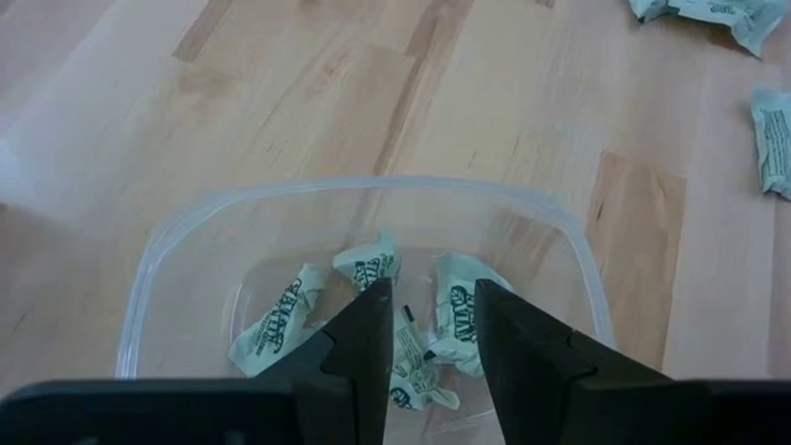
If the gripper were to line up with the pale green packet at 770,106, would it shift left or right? Right
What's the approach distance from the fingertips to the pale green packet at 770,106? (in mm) 118 mm
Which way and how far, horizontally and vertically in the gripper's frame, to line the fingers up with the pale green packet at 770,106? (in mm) 182 mm to the right, then 43 mm up
